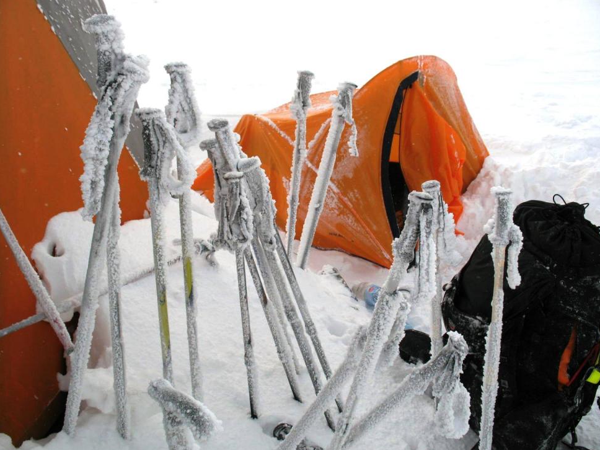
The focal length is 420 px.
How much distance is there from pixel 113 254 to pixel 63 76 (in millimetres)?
1013

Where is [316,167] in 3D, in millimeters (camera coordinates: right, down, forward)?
(128, -446, 3291)

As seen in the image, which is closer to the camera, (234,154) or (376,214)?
(234,154)

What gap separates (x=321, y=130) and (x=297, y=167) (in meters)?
0.80

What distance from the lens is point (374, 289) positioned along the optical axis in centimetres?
277

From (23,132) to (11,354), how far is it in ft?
2.59

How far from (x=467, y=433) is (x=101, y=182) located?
1.73m

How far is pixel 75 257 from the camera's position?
1704 millimetres

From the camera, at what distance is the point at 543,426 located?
163cm

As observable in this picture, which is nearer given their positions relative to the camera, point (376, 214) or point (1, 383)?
point (1, 383)

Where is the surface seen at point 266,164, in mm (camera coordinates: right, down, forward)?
(-279, -500, 3497)

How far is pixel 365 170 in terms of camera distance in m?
3.19

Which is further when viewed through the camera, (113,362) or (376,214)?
(376,214)

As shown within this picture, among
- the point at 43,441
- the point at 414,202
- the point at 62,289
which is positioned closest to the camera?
the point at 414,202

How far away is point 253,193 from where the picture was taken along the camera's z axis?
50.9 inches

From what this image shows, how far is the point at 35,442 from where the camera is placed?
130 cm

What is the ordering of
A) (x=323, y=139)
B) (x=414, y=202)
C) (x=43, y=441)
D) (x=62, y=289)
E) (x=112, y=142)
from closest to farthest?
1. (x=414, y=202)
2. (x=112, y=142)
3. (x=43, y=441)
4. (x=62, y=289)
5. (x=323, y=139)

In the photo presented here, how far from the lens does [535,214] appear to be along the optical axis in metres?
1.81

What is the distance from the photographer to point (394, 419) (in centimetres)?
173

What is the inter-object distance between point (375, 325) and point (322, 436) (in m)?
0.76

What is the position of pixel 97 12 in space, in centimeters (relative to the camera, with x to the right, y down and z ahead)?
(-101, -106, 210)

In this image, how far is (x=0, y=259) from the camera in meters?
1.41

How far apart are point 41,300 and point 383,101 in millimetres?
2563
